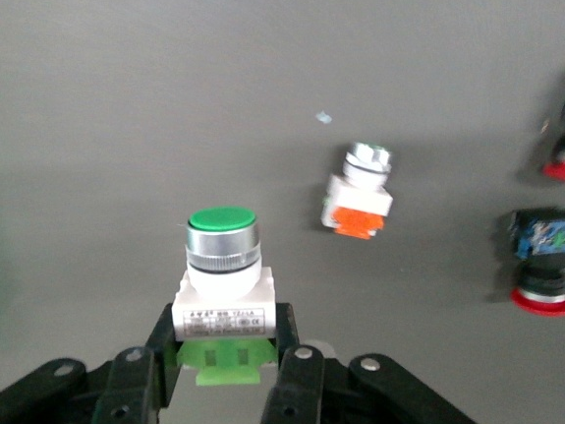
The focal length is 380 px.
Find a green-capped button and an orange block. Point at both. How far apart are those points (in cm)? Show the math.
Green-capped button: pixel (225, 217), depth ~ 14.5 cm
Orange block: pixel (354, 222), depth ~ 26.5 cm
Offset in the image plane ~ 8.1 cm
Depth offset = 26.5 - 14.5 = 12.0 cm
Straight-line distance = sqrt(offset in the image plane**2 + depth offset**2) = sqrt(8.1**2 + 12.0**2) = 14.5 cm
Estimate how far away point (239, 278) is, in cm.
13.7
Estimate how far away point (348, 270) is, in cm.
30.9
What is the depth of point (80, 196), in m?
0.292
